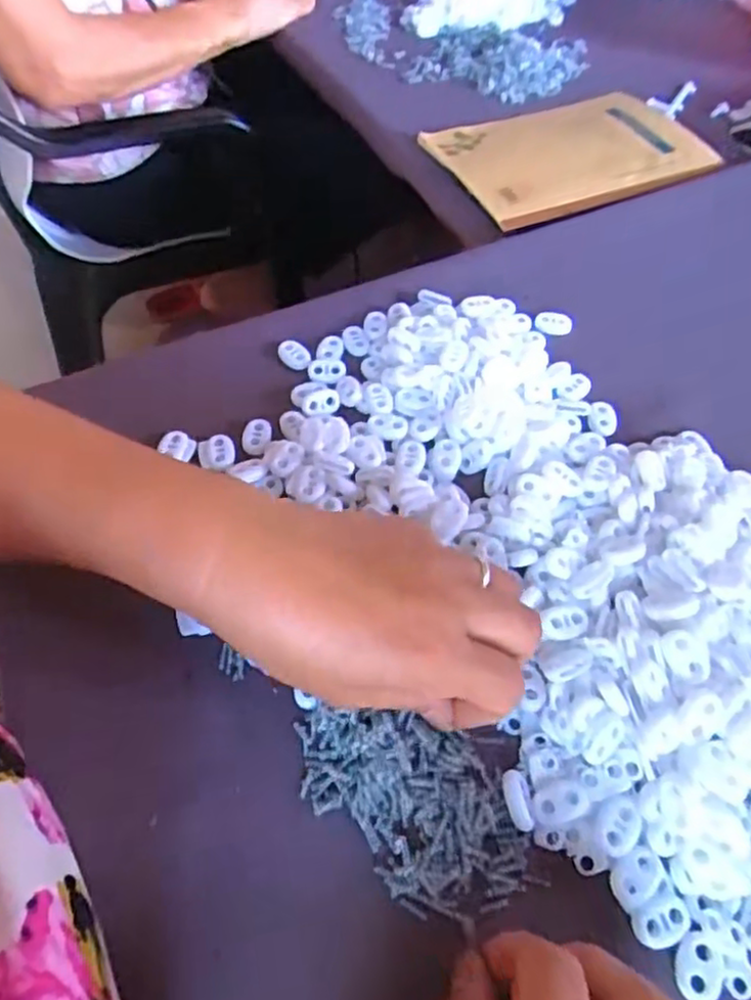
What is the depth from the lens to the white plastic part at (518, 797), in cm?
27.9
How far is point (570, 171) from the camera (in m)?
0.570
